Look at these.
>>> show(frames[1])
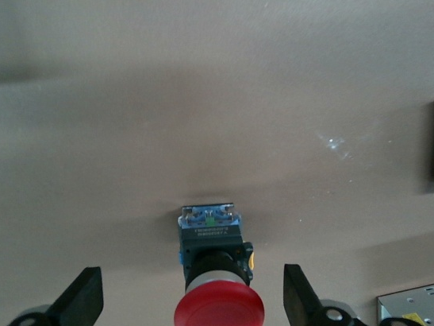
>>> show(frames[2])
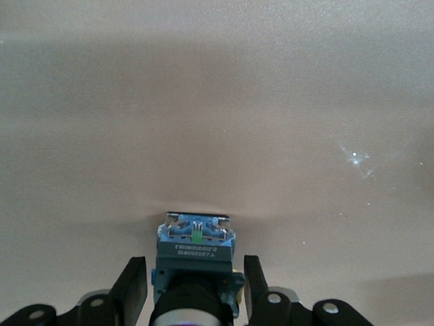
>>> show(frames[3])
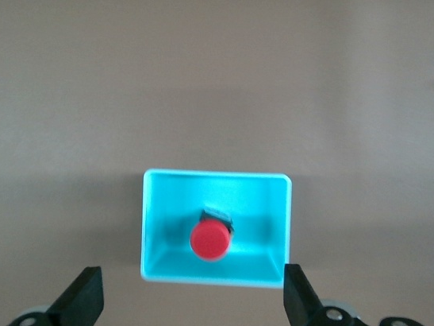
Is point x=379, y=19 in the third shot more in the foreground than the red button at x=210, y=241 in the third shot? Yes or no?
no
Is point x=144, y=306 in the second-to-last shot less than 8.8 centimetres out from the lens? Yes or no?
no
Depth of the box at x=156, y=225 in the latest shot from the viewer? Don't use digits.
thirty-four centimetres
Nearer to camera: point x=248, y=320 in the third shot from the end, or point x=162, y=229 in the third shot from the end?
point x=248, y=320 in the third shot from the end
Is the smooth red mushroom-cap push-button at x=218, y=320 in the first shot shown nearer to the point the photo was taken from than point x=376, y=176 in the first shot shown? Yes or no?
yes
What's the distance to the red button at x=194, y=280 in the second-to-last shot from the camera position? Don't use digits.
twelve centimetres
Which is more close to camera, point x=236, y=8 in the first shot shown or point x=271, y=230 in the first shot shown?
point x=236, y=8 in the first shot shown
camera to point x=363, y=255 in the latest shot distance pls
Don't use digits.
thirty-six centimetres
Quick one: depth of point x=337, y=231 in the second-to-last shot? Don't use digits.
seventeen centimetres
